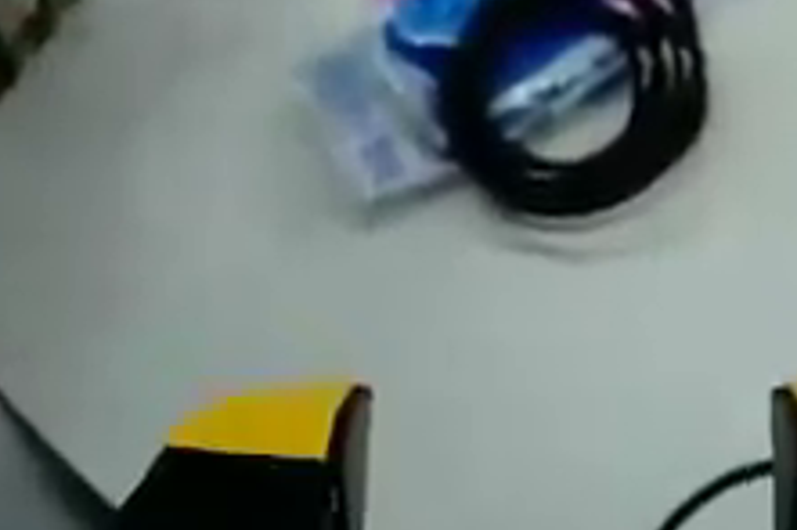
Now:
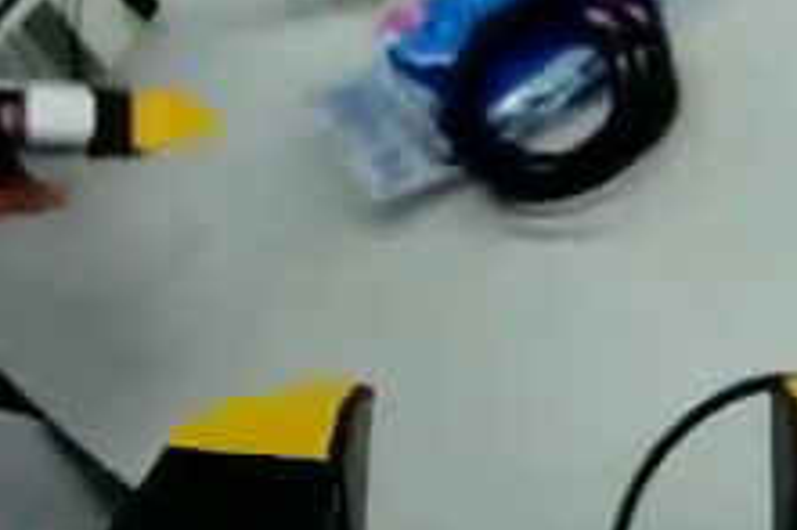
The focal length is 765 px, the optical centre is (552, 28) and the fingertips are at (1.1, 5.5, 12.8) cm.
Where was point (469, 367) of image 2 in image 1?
[468, 398]
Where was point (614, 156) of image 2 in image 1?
[633, 175]
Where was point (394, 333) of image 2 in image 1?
[389, 344]
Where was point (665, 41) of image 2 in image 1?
[695, 40]
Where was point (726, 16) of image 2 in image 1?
[758, 10]
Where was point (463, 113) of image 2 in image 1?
[463, 104]
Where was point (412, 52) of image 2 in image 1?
[408, 29]
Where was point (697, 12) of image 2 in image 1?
out of view
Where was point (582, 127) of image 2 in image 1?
[597, 132]
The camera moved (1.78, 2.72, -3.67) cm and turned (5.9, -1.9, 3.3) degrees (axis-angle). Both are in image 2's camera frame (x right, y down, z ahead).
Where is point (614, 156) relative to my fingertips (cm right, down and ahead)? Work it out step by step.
In image 1: (633, 175)
Lens distortion: small
Without the rotation = (633, 175) rotated by (-5.9, 1.9, -3.3) degrees = (672, 254)
Shift in y = 254 - 156 = 98 px
Pixels from centre = 254 - 28 = 226 px
Depth = (focal length · move down - pixels from centre · move ahead) / shift = (765 · 2.72 - 226 · (-3.67)) / 98 = (2080.8 - (-829.42)) / 98 = 2910.22 / 98 = 29.7 cm
Right of the camera ≈ 2.5 cm
Down from the camera ≈ 5.1 cm
Offset = (right, down, depth) - fingertips = (2.5, 5.1, 29.7) - (1.1, 5.5, 12.8) = (1.4, -0.4, 16.9) cm
Between the fingers? no
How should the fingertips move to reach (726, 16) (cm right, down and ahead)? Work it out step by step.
In image 1: (758, 10)
Lens distortion: small
Without the rotation = (758, 10) rotated by (-5.9, 1.9, -3.3) degrees = (787, 76)
Shift in x = 787 - 726 = 61 px
Pixels from centre = 787 - 552 = 235 px
Depth = (focal length · move right - pixels from centre · move ahead) / shift = (765 · 1.78 - 235 · (-3.67)) / 61 = (1361.7 - (-862.45)) / 61 = 2224.15 / 61 = 36.5 cm
Right of the camera = (x - centre x) · depth / focal length = (726 - 552) · 36.5 / 765 = 8.3 cm
Down from the camera = (y - centre y) · depth / focal length = (16 - 28) · 36.5 / 765 = -0.6 cm
Offset = (right, down, depth) - fingertips = (8.3, -0.6, 36.5) - (1.1, 5.5, 12.8) = (7.2, -6.1, 23.7) cm
Between the fingers? no
